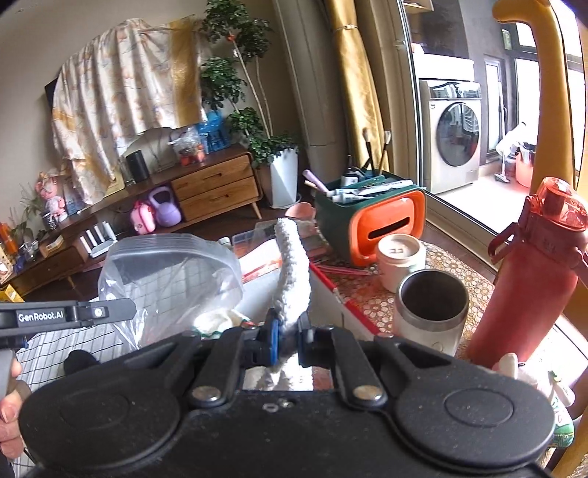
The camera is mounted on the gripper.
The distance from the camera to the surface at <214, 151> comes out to 177.0 centimetres.
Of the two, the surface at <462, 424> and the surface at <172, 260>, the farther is the surface at <172, 260>.
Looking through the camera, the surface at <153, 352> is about 7.5 centimetres away.
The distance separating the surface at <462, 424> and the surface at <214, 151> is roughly 195.4 centimetres.
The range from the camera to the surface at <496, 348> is 25.1 centimetres.
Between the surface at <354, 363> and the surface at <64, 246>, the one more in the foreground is the surface at <354, 363>.
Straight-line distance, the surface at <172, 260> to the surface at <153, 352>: 14.1 centimetres.
